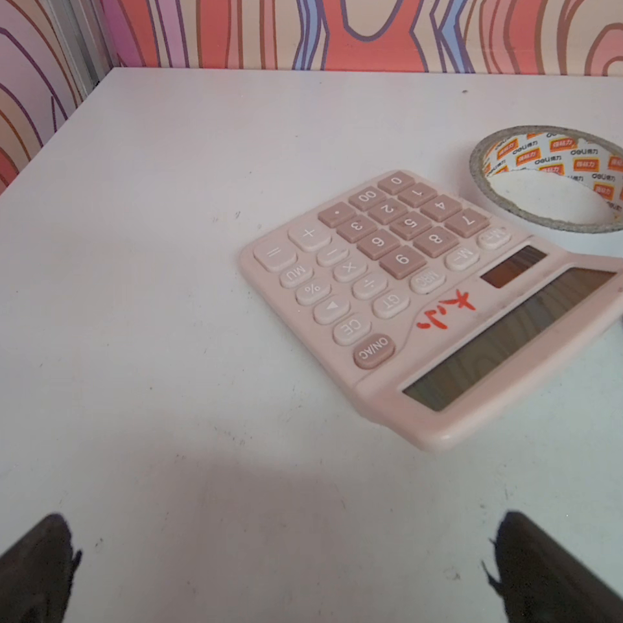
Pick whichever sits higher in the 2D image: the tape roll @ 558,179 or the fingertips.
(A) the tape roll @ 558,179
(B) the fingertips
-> A
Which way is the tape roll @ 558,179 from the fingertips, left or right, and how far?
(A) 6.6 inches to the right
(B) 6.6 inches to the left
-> A
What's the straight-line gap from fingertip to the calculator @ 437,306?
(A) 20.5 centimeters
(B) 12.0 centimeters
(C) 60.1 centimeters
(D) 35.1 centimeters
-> B
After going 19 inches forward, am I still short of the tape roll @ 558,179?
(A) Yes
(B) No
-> B
